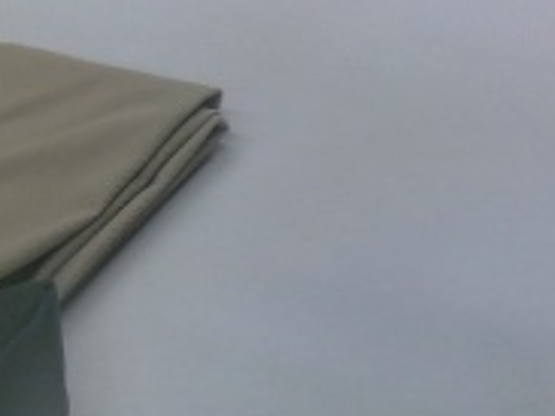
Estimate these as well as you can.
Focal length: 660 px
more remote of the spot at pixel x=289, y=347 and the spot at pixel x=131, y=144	The spot at pixel x=131, y=144
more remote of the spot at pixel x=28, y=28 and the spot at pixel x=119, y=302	The spot at pixel x=28, y=28
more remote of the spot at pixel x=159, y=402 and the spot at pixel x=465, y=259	The spot at pixel x=465, y=259
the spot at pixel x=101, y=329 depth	19.7 cm
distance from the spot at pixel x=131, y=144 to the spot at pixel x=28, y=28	15.6 cm
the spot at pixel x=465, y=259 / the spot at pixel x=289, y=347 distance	6.3 cm
